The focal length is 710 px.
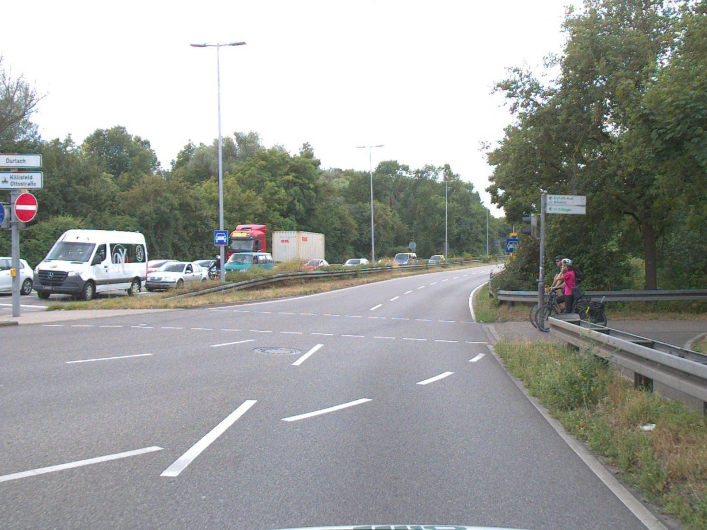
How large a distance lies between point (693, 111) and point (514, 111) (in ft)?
37.7

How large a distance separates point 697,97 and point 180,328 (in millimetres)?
11709

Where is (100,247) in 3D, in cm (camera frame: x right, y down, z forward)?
(-979, -63, 2793)

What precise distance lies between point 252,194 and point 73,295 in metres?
49.9

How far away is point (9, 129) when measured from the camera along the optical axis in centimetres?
5548

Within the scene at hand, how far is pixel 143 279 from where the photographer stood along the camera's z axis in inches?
1230

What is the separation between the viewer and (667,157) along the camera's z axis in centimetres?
1401

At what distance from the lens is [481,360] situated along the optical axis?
12.4 meters

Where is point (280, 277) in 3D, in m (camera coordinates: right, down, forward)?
(-3.71, 0.61, 36.20)

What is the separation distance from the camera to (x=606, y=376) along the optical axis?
30.0 feet

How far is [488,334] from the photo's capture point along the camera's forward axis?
1757 centimetres

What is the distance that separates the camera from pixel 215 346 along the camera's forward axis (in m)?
13.1

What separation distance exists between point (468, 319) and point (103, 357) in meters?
12.9

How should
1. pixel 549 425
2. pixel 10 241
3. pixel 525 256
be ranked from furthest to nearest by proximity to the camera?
pixel 10 241, pixel 525 256, pixel 549 425

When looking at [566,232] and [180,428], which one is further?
[566,232]

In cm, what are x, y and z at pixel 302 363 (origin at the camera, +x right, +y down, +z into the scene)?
(-80, 148, 1132)

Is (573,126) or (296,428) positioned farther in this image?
(573,126)

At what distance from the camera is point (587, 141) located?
70.4 feet

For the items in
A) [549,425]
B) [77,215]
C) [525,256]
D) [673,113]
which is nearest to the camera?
[549,425]

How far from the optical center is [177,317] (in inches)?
766

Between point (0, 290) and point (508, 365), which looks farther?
point (0, 290)

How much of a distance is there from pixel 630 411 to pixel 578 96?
16.4m

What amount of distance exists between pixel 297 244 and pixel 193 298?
1337 inches
